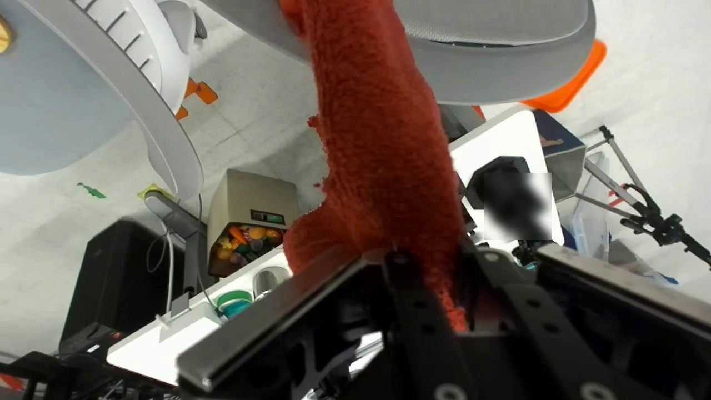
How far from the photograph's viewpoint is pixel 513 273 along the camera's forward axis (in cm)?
12.5

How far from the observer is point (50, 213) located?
1410 millimetres

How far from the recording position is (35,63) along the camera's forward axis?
70.6cm

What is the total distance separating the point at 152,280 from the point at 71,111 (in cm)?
77.9

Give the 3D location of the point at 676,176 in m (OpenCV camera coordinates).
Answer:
(1.593, -0.116, 2.019)

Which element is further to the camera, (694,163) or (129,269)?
(694,163)

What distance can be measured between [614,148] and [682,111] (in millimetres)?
414

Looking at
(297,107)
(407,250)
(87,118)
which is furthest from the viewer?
(297,107)

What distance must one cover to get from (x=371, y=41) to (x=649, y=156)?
7.157 ft

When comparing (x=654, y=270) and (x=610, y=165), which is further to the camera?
(x=654, y=270)

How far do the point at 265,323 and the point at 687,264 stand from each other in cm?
294.3

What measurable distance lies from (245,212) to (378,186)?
1.213m

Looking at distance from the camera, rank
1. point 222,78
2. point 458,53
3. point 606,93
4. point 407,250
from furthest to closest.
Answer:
1. point 606,93
2. point 222,78
3. point 458,53
4. point 407,250

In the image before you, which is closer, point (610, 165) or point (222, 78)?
point (222, 78)

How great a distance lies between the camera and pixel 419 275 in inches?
4.89

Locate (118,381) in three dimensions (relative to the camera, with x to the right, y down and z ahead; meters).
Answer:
(-1.061, 0.817, 1.833)

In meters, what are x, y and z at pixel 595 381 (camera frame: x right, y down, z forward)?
(0.045, 0.034, 0.076)

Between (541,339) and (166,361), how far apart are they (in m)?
1.131

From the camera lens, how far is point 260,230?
1.342m

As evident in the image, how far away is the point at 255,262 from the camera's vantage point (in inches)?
36.21

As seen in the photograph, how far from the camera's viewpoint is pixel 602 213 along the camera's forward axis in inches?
72.35

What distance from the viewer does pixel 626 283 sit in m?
0.109

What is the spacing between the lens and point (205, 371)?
8.3 cm
